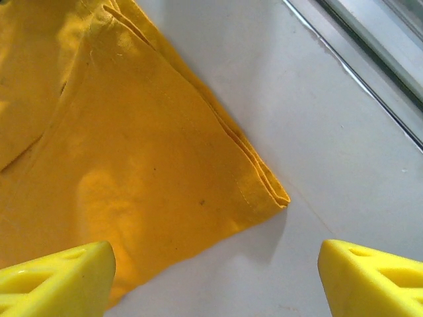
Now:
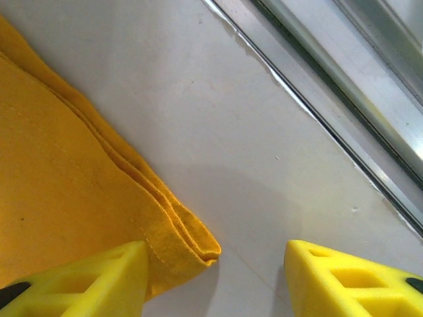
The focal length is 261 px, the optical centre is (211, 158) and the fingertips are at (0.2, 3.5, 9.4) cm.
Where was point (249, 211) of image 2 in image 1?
[316, 167]
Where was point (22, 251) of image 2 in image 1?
[150, 192]
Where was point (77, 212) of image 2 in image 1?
[192, 165]
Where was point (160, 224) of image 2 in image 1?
[250, 175]
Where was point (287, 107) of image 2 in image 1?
[352, 90]
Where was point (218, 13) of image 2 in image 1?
[307, 25]
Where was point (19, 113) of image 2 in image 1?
[168, 97]
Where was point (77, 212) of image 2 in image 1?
[192, 166]
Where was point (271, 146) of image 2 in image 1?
[338, 118]
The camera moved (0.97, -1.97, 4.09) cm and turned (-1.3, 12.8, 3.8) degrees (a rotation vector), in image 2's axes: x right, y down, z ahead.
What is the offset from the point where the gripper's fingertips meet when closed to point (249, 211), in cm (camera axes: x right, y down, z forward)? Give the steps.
In image 1: (316, 167)
Lens distortion: small
Without the rotation = (316, 167) rotated by (1.3, -12.8, -3.8) degrees = (253, 156)
Shift in y = 156 − 211 = -55 px
Pixels from centre = 156 − 158 = -2 px
Depth = (focal length × move down − pixels from centre × move ahead) ÷ shift = (261 × (-1.97) − (-2) × 4.09) ÷ (-55) = (-514.17 − (-8.18)) ÷ (-55) = -505.99 ÷ (-55) = 9.2 cm
Right of the camera = (x − centre x) × depth ÷ focal length = (249 − 211) × 9.2 ÷ 261 = 1.3 cm
Down from the camera = (y − centre y) × depth ÷ focal length = (211 − 158) × 9.2 ÷ 261 = 1.9 cm
From the fingertips = (right, down, depth) − fingertips = (1.3, 1.9, 9.2) − (0.2, 3.5, 9.4) = (1.1, -1.6, -0.2) cm
Would closing now pinch that exact spot? maybe
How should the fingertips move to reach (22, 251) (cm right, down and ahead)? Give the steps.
In image 1: (150, 192)
Lens distortion: small
Without the rotation = (150, 192) rotated by (1.3, -12.8, -3.8) degrees = (87, 195)
Shift in x = 87 − 22 = 65 px
Pixels from centre = 87 − 211 = -124 px
Depth = (focal length × move right − pixels from centre × move ahead) ÷ shift = (261 × 0.97 − (-124) × 4.09) ÷ 65 = (253.17 − (-507.16)) ÷ 65 = 760.33 ÷ 65 = 11.7 cm
Right of the camera ≈ -8.6 cm
Down from the camera ≈ 4.3 cm
From the fingertips = (right, down, depth) − fingertips = (-8.6, 4.3, 11.7) − (0.2, 3.5, 9.4) = (-8.8, 0.8, 2.3) cm
Would closing now pinch that exact spot? no
